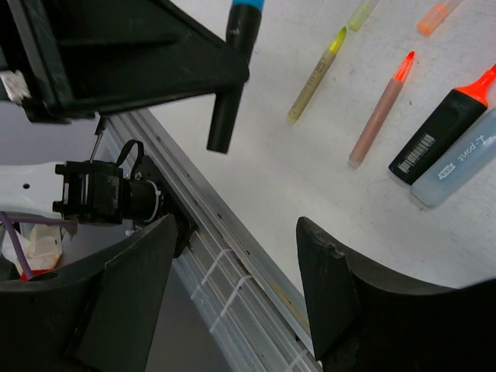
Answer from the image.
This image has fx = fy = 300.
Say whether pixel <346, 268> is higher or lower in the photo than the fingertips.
lower

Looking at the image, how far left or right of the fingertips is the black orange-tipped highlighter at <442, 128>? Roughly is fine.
149 mm right

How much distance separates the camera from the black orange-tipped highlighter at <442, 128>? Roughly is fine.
~223 mm

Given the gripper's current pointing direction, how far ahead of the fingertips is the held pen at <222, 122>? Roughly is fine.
~43 mm

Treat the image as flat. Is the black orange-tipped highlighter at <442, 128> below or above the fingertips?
above

